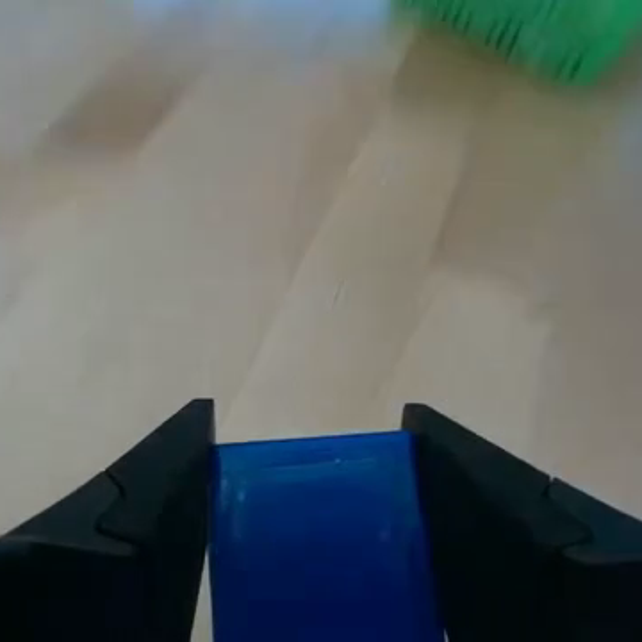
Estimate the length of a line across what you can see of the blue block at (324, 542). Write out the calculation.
Real size ≈ 3.0 cm
Opposite edges: (210, 550), (424, 536)
Size in the image = sqrt((424 - 210)^2 + (550 - 536)^2) = 214 px
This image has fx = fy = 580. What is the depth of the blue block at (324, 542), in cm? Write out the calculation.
Distance = focal length * real size / size in the image = 580 * 3.0 / 214 = 8.1 cm
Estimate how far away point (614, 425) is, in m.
0.19
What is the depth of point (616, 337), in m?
0.21
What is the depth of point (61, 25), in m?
0.33
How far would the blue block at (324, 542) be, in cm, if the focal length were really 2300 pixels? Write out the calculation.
Distance = focal length * real size / size in the image = 2300 * 3.0 / 214 = 32.2 cm
